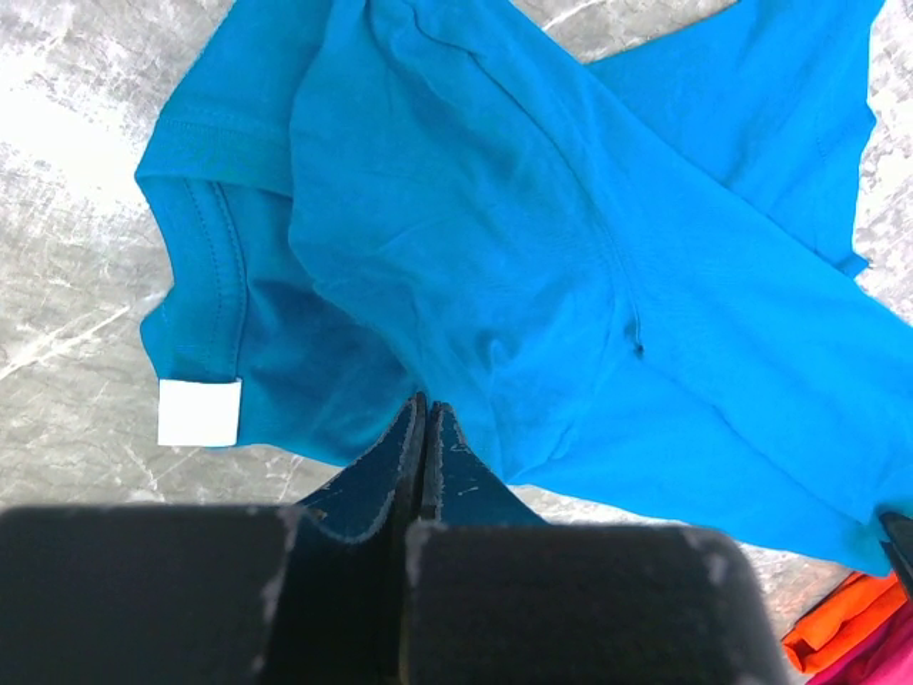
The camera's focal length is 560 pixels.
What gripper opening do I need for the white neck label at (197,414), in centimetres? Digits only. 2.4
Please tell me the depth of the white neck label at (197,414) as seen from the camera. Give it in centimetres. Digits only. 18.0
